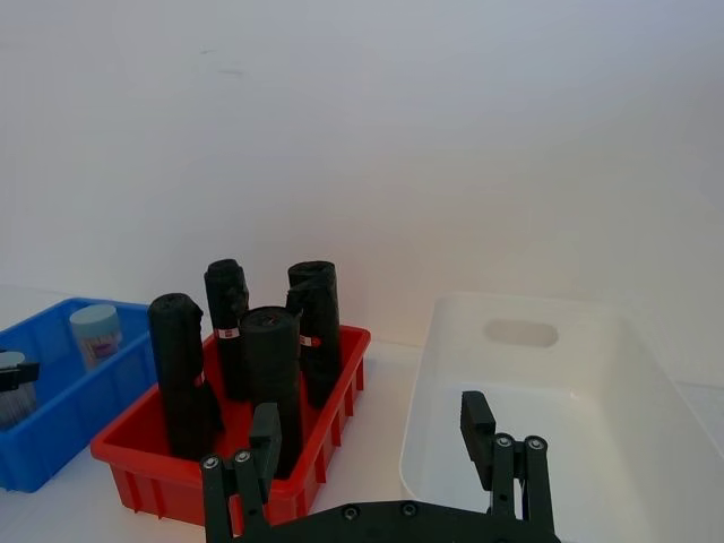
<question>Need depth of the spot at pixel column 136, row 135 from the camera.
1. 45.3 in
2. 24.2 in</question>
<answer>2.</answer>
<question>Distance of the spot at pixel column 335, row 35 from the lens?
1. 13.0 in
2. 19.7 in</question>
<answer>2.</answer>
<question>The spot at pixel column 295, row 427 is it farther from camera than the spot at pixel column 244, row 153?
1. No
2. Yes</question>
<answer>1.</answer>
